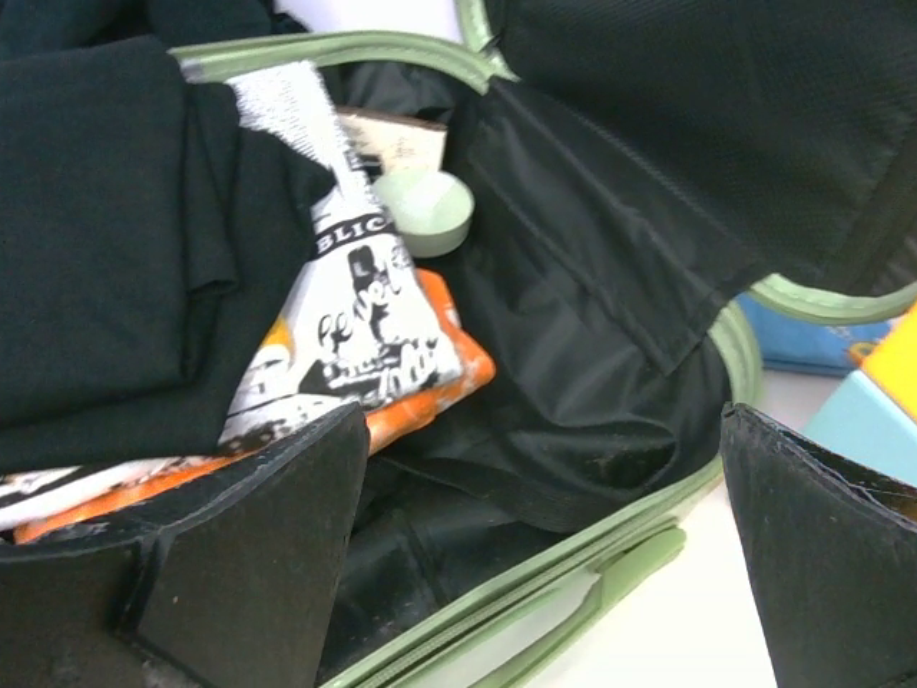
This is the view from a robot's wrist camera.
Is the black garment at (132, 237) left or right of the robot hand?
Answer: Left.
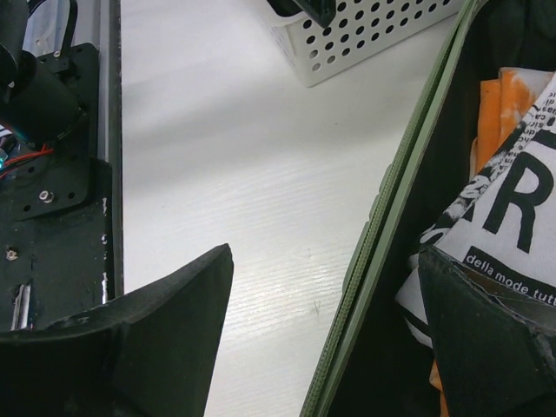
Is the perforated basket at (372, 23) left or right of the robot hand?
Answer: Right.
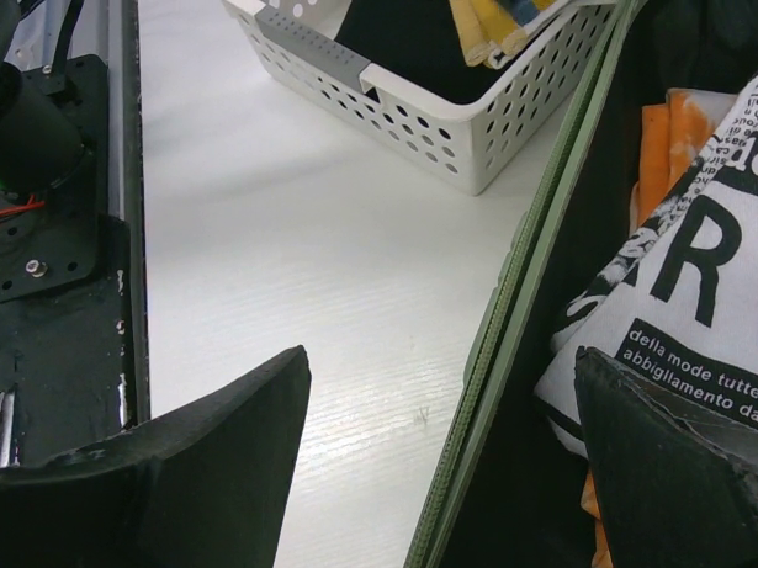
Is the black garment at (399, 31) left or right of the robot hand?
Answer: Left.
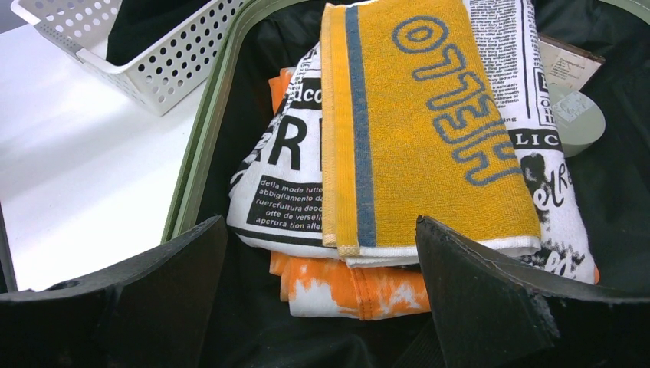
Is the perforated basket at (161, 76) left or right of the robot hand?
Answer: Left.
